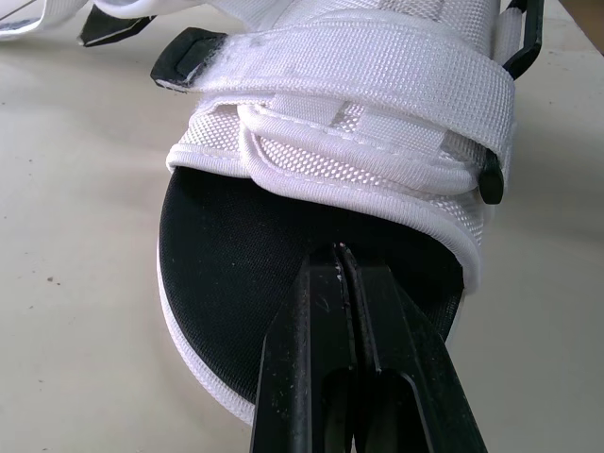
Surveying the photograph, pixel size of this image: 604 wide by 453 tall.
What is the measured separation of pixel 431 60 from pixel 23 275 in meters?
0.123

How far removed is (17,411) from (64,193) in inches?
2.72

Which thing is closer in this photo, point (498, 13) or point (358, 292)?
point (358, 292)

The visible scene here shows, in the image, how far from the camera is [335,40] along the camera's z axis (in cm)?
8.7

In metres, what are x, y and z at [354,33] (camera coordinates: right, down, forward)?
(0.012, -0.046, 0.087)

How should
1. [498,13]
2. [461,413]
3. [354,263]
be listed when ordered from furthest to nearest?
[498,13] → [354,263] → [461,413]

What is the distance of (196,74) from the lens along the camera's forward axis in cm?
10.4

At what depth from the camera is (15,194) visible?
4.87 inches

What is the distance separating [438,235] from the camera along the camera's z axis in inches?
3.45

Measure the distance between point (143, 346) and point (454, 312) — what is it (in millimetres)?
79

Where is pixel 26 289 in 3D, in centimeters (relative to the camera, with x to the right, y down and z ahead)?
(-7.8, 1.7, 10.3)

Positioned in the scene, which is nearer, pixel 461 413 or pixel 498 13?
pixel 461 413

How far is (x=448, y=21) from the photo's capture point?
3.72 inches

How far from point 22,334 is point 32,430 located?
0.025 metres

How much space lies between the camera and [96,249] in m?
0.110

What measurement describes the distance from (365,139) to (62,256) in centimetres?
9.4

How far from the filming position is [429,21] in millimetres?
89

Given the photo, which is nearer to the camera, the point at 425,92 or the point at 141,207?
the point at 425,92

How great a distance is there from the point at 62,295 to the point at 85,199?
3.6 cm

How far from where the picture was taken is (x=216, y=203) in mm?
110

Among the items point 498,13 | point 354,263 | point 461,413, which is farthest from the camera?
point 498,13

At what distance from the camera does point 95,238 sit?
112 millimetres

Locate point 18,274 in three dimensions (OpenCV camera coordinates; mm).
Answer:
(-82, 13, 105)
